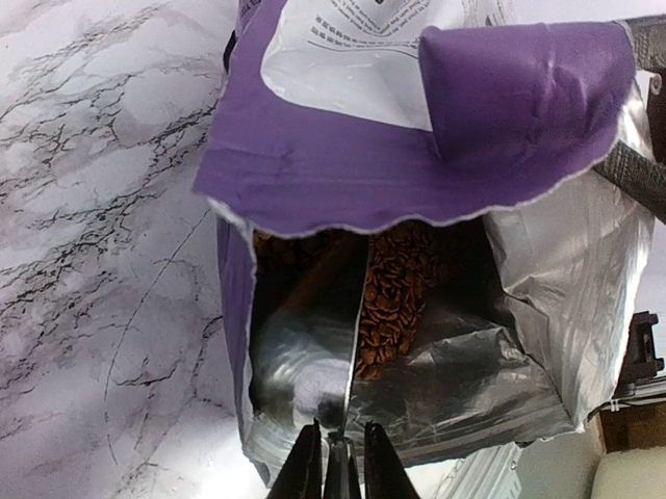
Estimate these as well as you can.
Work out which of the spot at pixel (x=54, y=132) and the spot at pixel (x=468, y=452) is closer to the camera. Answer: spot at pixel (x=468, y=452)
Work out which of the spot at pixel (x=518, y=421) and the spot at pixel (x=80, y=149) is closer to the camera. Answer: spot at pixel (x=518, y=421)
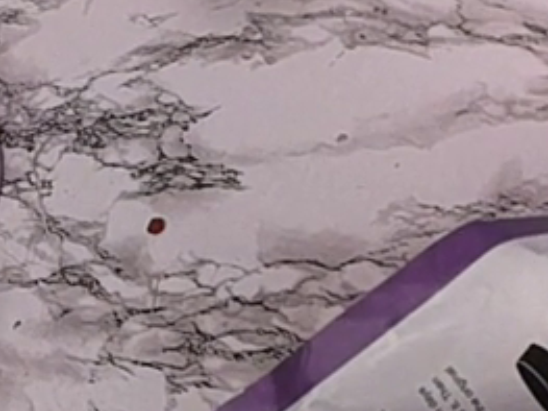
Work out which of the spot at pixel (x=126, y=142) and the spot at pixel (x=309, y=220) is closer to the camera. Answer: spot at pixel (x=309, y=220)
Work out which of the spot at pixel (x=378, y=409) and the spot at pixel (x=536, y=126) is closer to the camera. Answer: spot at pixel (x=378, y=409)
